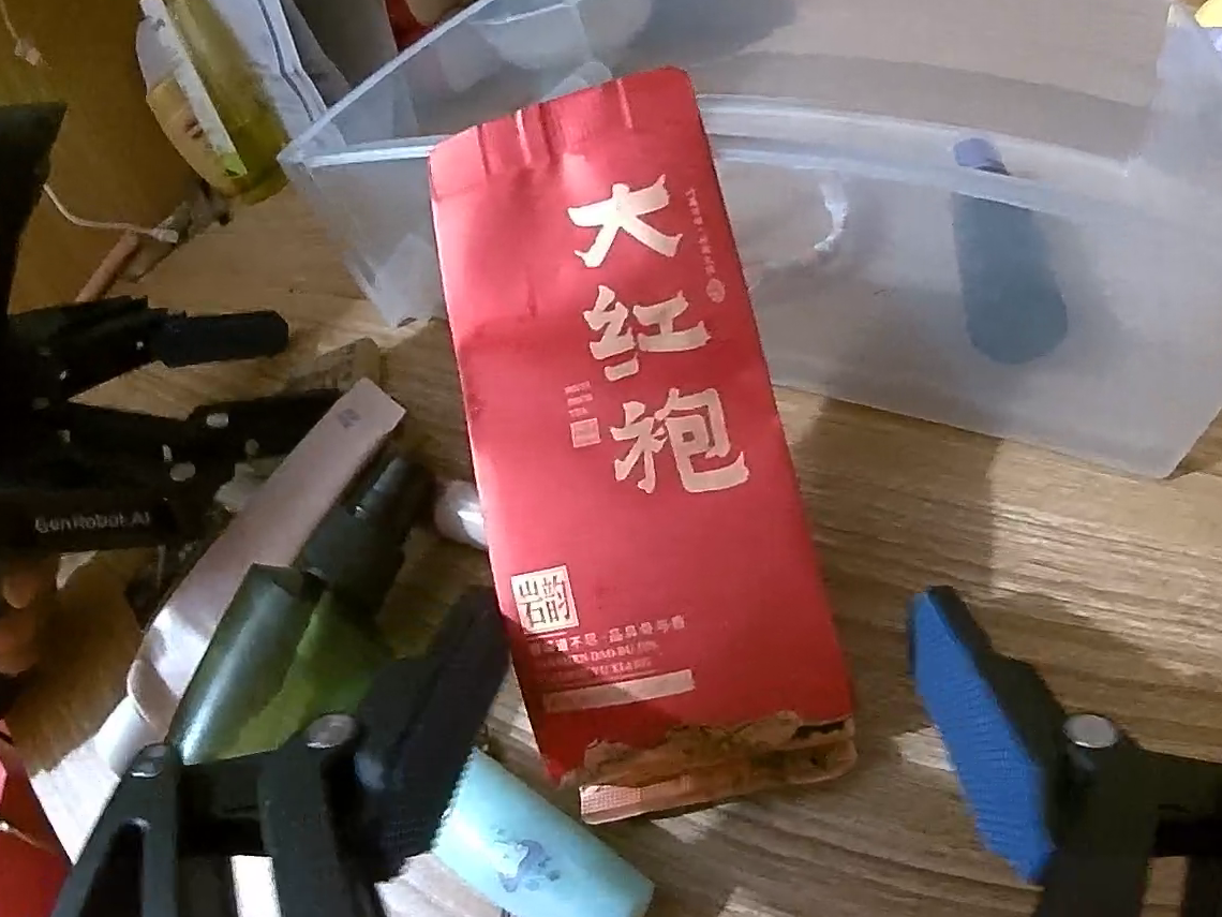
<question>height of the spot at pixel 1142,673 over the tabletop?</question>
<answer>0 mm</answer>
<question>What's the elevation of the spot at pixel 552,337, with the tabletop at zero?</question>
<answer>61 mm</answer>
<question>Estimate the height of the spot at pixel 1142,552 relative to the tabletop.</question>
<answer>0 mm</answer>
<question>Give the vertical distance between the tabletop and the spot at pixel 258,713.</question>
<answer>35 mm</answer>
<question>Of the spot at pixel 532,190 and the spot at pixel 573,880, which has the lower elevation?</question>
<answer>the spot at pixel 573,880</answer>
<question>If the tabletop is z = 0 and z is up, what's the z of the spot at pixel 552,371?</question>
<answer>58 mm</answer>
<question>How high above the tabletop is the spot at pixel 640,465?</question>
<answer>48 mm</answer>
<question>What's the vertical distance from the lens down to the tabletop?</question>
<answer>136 mm</answer>
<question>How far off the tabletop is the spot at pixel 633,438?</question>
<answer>51 mm</answer>
